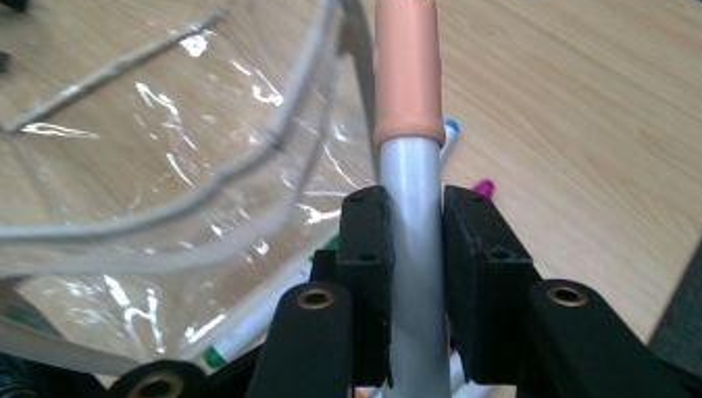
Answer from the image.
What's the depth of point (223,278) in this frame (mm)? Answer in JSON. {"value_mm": 317}
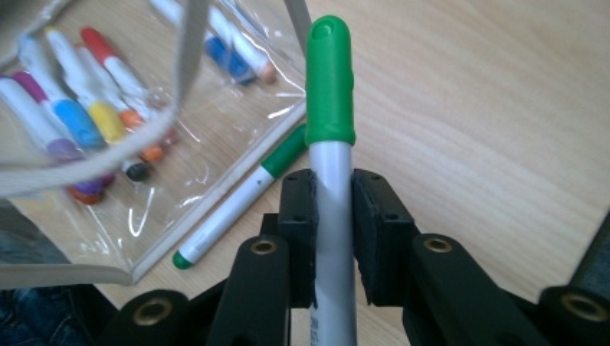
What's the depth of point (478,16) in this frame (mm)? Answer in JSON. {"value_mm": 252}
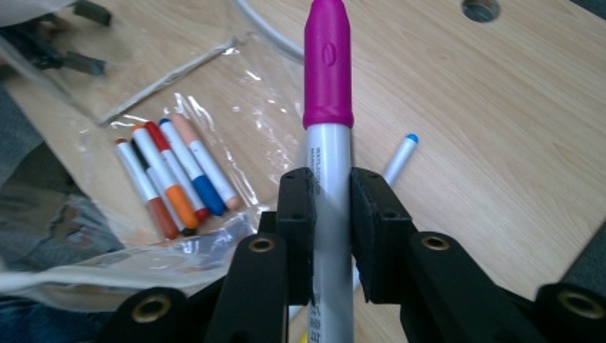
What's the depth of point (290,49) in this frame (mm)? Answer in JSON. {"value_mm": 394}
